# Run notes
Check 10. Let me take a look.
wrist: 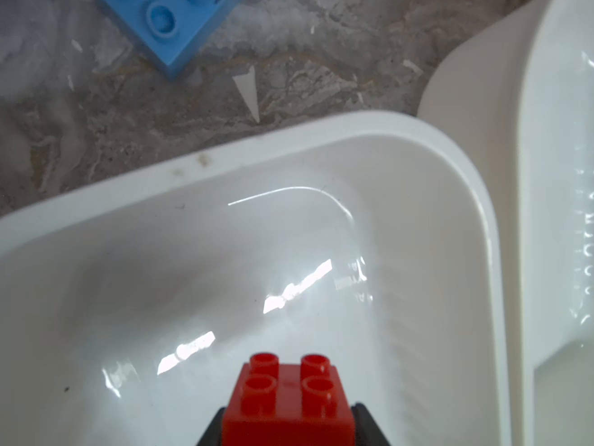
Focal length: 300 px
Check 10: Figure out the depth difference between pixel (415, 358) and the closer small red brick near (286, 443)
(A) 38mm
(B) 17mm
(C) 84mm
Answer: (C) 84mm
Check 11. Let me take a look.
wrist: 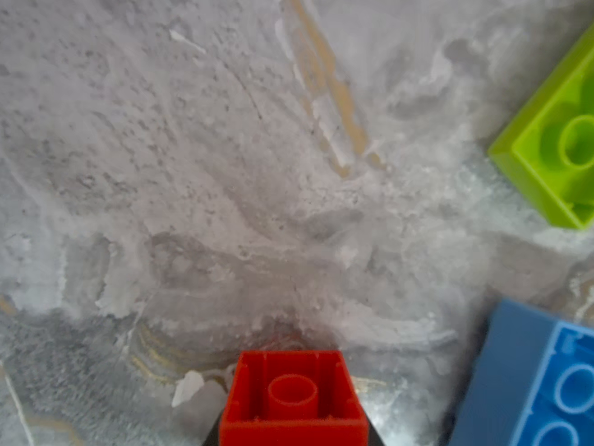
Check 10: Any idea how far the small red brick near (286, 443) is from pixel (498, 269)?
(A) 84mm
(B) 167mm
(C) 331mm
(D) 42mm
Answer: (A) 84mm
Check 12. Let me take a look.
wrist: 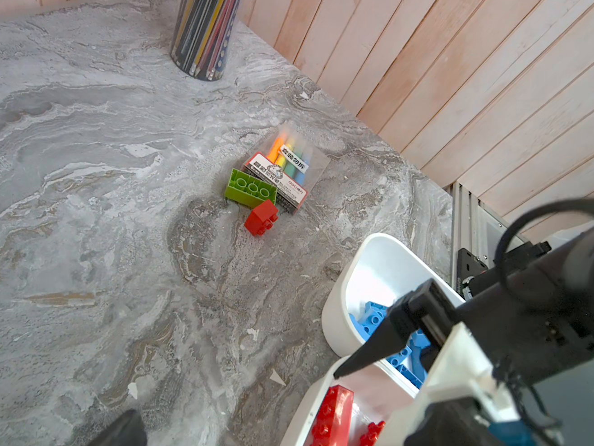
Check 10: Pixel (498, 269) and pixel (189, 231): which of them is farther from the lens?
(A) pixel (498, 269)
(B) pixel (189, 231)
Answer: (B) pixel (189, 231)
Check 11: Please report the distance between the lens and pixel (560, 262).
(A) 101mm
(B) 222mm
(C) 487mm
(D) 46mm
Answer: (A) 101mm
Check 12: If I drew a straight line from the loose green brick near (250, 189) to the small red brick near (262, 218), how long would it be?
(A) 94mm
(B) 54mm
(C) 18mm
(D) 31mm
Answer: (B) 54mm
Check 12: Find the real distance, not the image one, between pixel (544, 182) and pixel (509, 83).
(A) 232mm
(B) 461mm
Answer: (A) 232mm
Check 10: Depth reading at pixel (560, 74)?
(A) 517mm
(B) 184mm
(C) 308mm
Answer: (B) 184mm
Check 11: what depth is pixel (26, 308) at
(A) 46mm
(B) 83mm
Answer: (B) 83mm
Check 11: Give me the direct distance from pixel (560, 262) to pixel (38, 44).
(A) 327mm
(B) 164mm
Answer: (B) 164mm
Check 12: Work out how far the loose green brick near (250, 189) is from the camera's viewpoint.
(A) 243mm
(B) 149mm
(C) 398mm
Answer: (C) 398mm
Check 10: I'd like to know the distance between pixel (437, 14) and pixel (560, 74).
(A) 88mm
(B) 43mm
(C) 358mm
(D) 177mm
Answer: (A) 88mm
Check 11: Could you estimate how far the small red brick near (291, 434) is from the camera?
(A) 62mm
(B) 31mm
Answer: (A) 62mm
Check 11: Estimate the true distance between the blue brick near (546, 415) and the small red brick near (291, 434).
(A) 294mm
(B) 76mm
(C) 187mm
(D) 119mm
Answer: (B) 76mm
